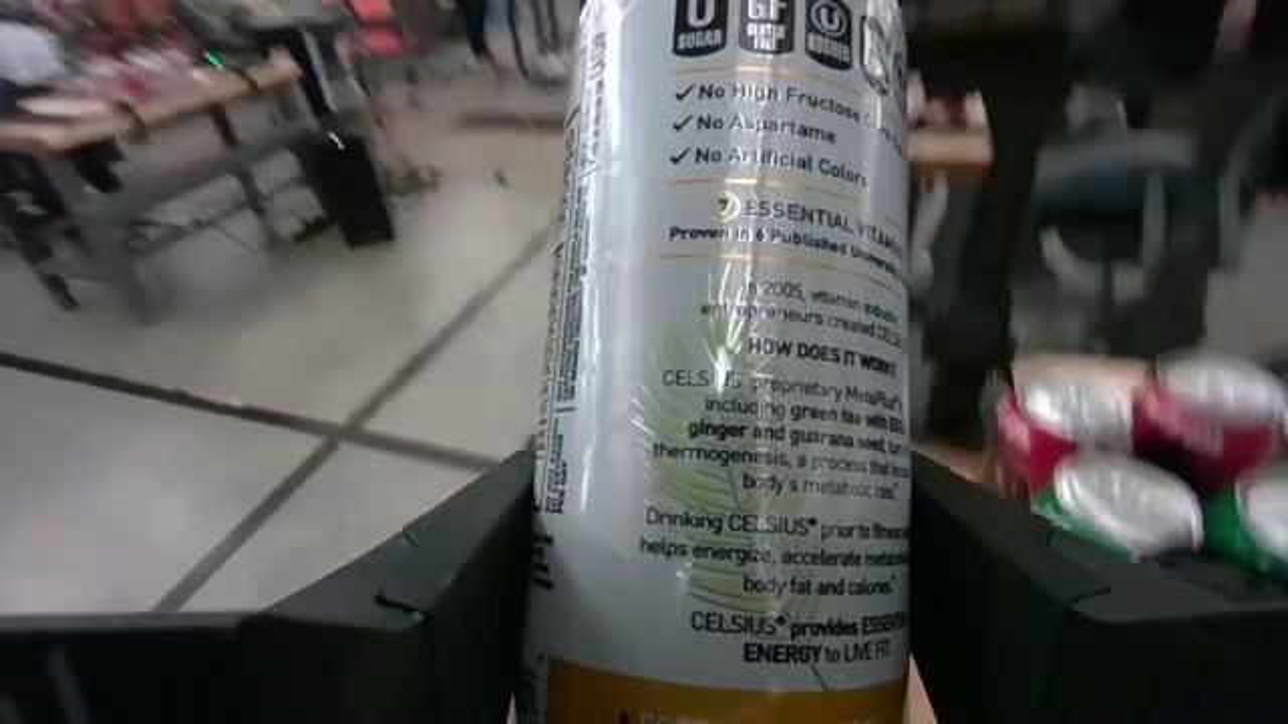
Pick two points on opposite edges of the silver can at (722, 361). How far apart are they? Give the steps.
Physical size ≈ 4.8 cm
Endpoints: (545, 359), (905, 364)
Size in the image = √((905 - 545)² + (364 - 359)²) = 360 px
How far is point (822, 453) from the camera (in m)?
0.076
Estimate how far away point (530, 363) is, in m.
2.460
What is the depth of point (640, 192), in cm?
8.2
